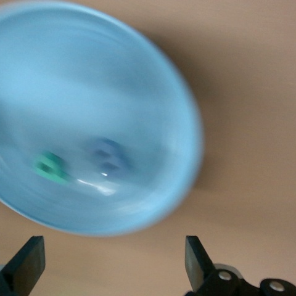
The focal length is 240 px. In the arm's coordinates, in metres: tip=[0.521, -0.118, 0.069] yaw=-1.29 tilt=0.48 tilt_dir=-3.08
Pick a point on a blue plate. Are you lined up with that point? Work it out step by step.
Blue plate: pixel (5, 79)
Going straight down, the gripper lands at: (127, 178)
Gap right in the picture: about -0.095 m
Gap up in the picture: about 0.090 m
Picture right, in the arm's axes = (cos(yaw), sin(yaw)) = (cos(-1.29), sin(-1.29)) = (0.277, -0.961)
Picture up, in the arm's axes = (-sin(yaw), cos(yaw)) = (0.961, 0.277)
Move = gap right * picture right + gap up * picture up = -0.095 * (0.277, -0.961) + 0.090 * (0.961, 0.277) = (0.060, 0.116) m
Goal = tip + move = (0.521, -0.118) + (0.060, 0.116) = (0.581, -0.002) m
Length of the move = sqrt(0.060^2 + 0.116^2) = 0.131 m
Lined up (within 0.02 m)? 0.131 >= 0.02, so no
